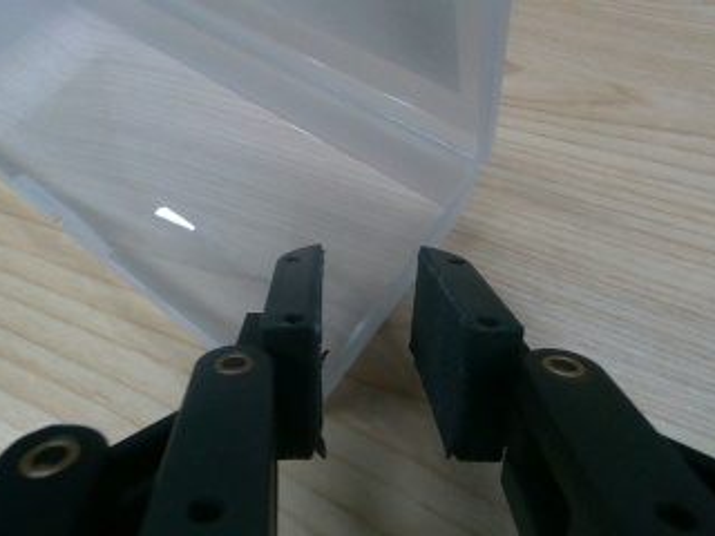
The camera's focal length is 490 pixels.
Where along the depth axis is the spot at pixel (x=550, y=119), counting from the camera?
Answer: about 148 mm
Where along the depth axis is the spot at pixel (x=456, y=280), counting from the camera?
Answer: about 86 mm
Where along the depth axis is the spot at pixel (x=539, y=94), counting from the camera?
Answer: about 152 mm
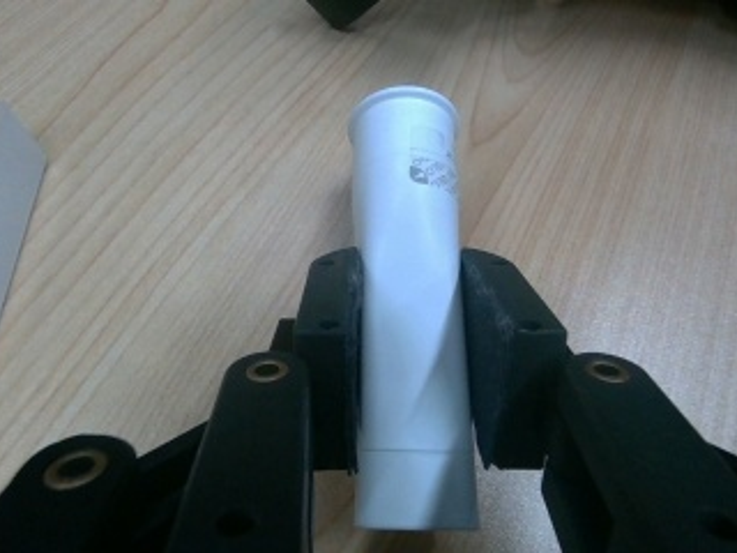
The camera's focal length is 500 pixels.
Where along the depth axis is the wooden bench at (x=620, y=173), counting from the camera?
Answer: about 143 mm
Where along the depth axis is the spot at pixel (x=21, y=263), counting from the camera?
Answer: about 130 mm
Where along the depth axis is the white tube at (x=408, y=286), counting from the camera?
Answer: about 85 mm
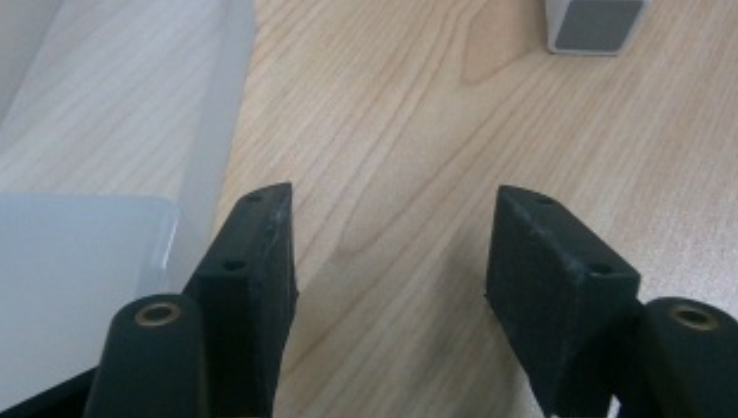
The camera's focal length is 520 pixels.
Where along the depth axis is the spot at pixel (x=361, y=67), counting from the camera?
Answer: about 146 mm
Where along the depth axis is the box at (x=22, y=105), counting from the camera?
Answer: about 147 mm
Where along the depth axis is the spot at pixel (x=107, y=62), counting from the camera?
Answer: about 152 mm
